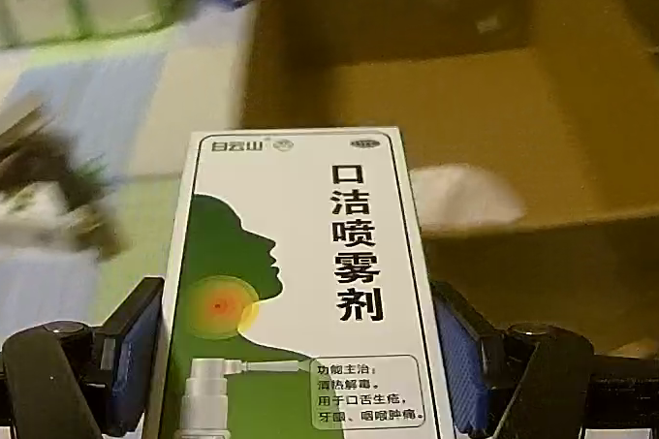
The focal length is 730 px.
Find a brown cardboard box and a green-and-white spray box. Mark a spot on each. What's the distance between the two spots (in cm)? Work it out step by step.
Brown cardboard box: pixel (467, 31), depth ≈ 58.5 cm
Green-and-white spray box: pixel (299, 376), depth ≈ 11.5 cm
Difference in the image plane ≈ 18.2 cm
Depth difference = 58.5 - 11.5 = 47.0 cm
Total distance = sqrt(difference in the image plane^2 + depth difference^2) = sqrt(18.2^2 + 47.0^2) = 50.4 cm
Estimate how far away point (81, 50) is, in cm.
68.6
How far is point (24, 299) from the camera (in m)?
0.439
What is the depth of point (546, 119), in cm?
52.3
